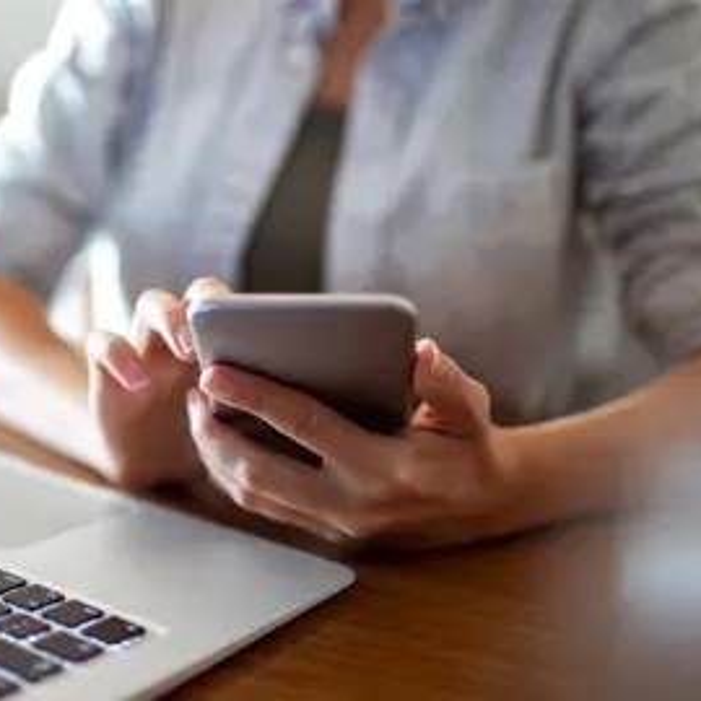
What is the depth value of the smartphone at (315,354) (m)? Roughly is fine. It's about 0.74m away.
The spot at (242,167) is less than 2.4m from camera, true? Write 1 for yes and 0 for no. 1
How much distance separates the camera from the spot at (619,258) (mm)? Roughly 997mm.
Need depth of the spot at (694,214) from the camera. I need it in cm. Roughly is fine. 95cm.
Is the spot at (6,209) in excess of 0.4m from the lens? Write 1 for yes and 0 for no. 1
